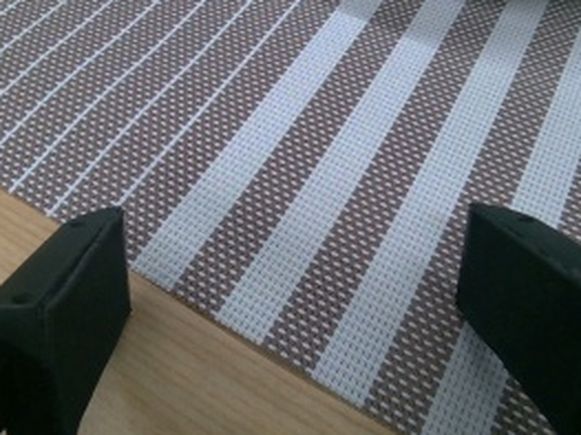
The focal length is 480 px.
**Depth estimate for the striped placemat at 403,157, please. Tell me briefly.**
About 12.5 centimeters.

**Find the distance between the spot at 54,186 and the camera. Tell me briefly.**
11.5 centimeters from the camera.

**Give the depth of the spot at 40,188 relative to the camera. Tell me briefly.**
It's 11.4 centimeters away.

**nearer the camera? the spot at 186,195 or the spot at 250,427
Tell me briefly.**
Should be the spot at 250,427.

